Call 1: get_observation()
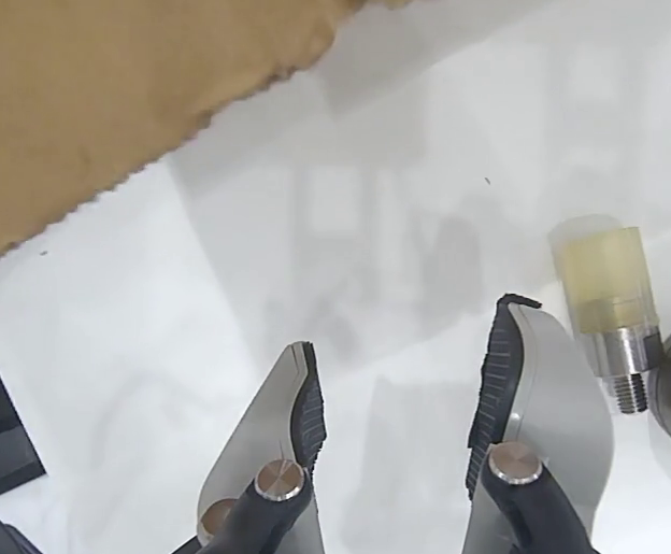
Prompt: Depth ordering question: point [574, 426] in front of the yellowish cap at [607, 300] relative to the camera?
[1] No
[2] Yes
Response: [2]

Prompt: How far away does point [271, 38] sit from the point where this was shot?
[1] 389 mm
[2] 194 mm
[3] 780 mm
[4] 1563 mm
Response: [2]

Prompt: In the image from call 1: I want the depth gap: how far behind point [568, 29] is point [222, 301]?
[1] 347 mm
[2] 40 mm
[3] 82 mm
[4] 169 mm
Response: [2]

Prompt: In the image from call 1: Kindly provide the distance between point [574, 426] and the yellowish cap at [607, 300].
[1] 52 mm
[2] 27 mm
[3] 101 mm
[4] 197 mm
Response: [3]

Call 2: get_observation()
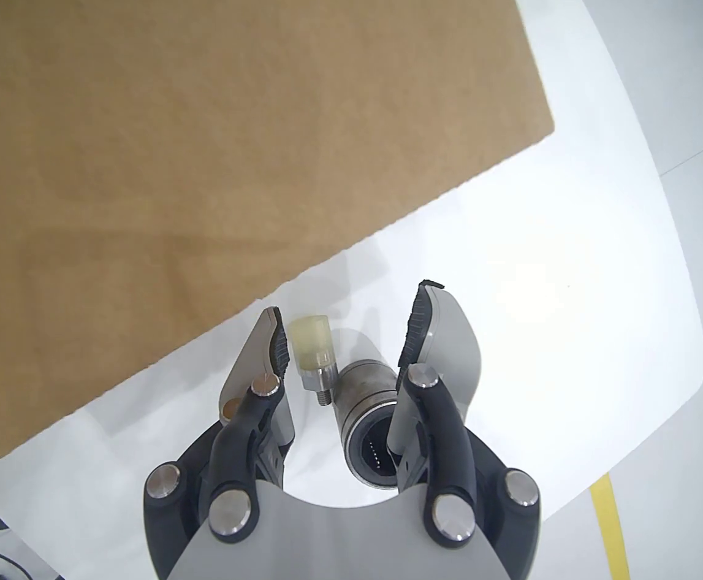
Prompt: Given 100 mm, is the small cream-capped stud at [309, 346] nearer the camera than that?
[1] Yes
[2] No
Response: [2]

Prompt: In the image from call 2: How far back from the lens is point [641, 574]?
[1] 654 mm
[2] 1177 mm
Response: [2]

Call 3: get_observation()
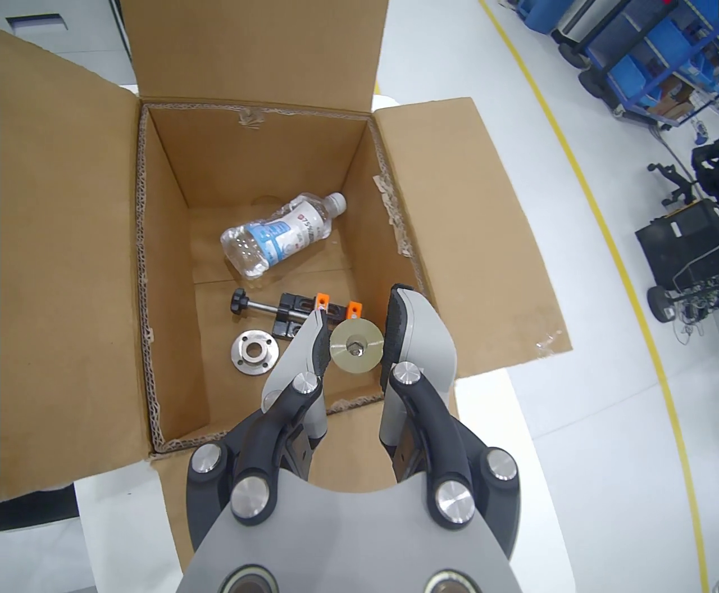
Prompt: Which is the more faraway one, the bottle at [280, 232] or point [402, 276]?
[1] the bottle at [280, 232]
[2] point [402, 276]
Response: [1]

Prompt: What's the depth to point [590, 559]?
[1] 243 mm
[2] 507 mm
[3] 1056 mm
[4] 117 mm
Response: [3]

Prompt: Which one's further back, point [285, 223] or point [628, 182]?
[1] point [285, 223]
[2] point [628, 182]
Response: [2]

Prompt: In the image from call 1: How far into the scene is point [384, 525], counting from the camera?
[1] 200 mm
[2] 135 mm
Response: [1]

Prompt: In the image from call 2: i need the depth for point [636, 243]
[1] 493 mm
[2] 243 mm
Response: [2]

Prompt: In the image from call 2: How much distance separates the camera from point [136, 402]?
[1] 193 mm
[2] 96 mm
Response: [1]

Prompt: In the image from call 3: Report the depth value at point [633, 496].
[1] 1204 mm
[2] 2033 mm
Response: [1]

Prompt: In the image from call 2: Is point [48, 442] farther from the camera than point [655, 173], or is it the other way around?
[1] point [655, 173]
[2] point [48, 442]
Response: [1]

